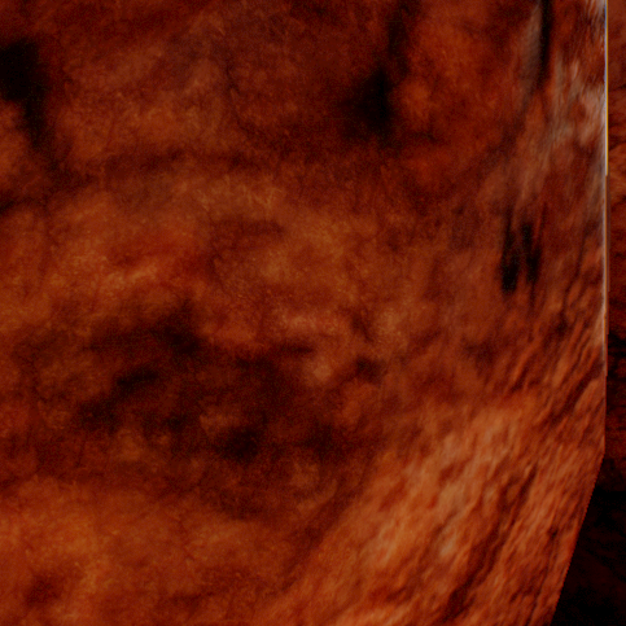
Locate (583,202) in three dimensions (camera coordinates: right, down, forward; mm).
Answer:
(1405, -582, 2301)

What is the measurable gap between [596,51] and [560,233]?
0.81 m

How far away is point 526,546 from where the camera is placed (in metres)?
3.32

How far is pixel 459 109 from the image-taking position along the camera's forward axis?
1513mm

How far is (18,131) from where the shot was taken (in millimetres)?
1147

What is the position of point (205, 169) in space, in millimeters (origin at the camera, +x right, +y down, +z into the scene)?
(-320, -425, 1190)

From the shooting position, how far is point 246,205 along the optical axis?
1.26m

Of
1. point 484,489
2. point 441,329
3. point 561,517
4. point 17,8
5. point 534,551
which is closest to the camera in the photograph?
point 17,8

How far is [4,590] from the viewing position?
1243 millimetres

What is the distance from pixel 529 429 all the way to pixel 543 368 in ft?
1.35

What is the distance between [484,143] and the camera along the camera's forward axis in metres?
1.60

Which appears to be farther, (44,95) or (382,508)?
(382,508)

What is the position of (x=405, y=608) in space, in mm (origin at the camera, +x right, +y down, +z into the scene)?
(472, 1550, 2258)

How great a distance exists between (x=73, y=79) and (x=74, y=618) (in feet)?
5.39

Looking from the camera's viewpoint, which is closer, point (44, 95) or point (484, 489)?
point (44, 95)

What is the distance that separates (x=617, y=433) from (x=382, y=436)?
919 cm

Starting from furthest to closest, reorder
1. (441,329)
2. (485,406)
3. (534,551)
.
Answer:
1. (534,551)
2. (485,406)
3. (441,329)

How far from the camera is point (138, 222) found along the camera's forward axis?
1.17 metres

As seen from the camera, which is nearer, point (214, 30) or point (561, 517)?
point (214, 30)

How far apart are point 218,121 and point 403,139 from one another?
2.09ft

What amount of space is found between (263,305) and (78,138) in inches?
29.1

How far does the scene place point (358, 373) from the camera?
1513mm

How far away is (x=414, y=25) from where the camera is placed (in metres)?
1.39
